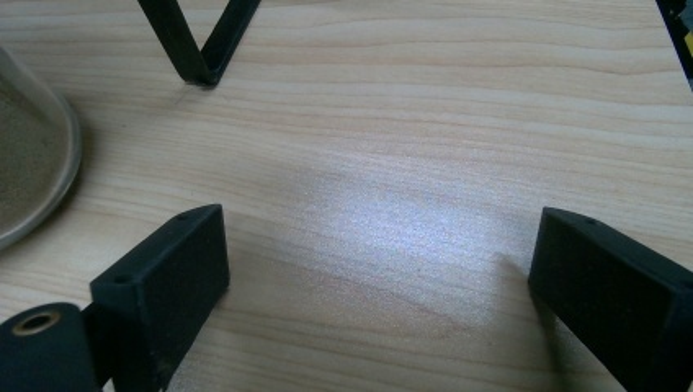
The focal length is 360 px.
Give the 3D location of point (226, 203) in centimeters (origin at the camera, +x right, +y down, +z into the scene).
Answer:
(-2.0, 0.1, 6.0)

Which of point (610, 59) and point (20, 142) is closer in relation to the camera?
point (20, 142)

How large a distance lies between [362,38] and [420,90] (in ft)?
0.07

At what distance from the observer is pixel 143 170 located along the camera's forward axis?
2.49 inches

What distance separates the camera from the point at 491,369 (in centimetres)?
4.8

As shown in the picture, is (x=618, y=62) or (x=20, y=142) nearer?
(x=20, y=142)

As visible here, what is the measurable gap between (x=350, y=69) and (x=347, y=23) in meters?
0.01

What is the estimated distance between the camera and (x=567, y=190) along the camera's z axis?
6.1cm

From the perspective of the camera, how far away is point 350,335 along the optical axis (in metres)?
0.05

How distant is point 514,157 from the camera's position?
6.4 centimetres

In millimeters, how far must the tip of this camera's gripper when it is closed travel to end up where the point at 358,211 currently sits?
54

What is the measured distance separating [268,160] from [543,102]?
0.06 m

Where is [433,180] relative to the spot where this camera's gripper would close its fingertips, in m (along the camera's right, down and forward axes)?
(0.007, -0.009, -0.050)

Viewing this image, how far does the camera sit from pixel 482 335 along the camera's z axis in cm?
5.0

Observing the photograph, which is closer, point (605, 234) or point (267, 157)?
point (605, 234)

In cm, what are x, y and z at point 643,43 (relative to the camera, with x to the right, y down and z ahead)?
(6.7, -3.4, 8.0)

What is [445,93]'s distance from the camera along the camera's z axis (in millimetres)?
72

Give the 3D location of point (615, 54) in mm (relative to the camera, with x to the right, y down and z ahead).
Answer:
(59, -31, 78)

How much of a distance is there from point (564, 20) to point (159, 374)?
104mm

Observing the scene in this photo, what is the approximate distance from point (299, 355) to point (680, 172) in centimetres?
7.2

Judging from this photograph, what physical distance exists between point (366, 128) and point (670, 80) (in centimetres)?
6.5

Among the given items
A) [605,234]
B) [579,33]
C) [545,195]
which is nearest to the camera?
[605,234]

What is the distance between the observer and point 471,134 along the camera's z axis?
0.07 metres

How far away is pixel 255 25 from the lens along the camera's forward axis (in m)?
0.08

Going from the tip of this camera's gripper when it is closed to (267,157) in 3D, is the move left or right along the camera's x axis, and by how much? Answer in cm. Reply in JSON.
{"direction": "left", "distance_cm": 2.3}

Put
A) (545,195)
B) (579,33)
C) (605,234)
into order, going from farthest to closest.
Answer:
(579,33), (545,195), (605,234)
